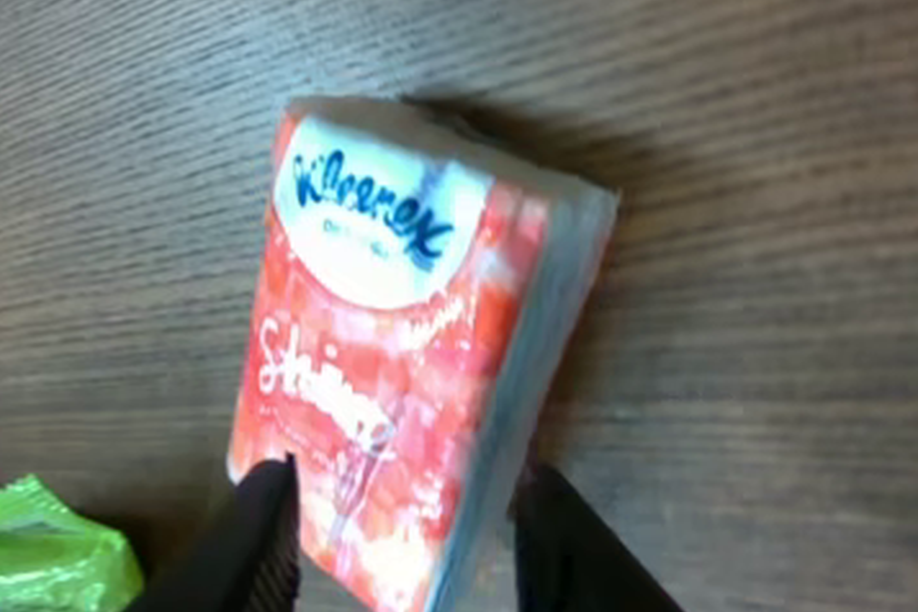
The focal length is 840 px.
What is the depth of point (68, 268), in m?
0.22
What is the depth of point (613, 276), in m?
0.14
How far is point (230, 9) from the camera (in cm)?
17.6
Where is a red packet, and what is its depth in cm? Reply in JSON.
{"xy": [433, 237], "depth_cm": 11.5}
